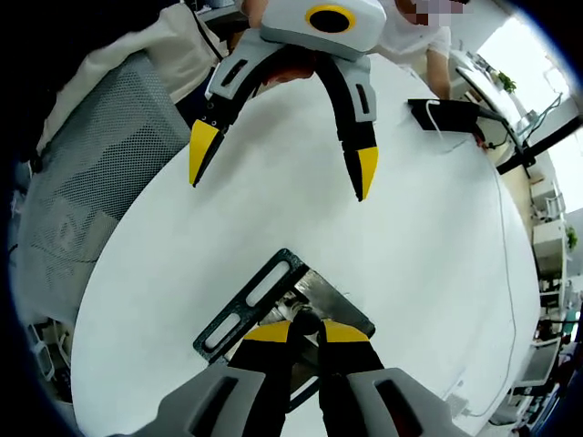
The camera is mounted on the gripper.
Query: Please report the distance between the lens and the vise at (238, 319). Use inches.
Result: 6.7 inches.
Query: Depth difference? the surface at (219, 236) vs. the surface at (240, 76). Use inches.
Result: 3.5 inches.
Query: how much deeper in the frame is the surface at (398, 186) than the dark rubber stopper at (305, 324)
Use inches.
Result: 4.3 inches.
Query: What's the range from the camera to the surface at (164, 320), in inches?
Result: 6.2 inches.
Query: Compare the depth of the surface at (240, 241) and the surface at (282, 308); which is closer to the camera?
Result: The surface at (282, 308).
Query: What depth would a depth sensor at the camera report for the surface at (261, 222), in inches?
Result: 7.7 inches.
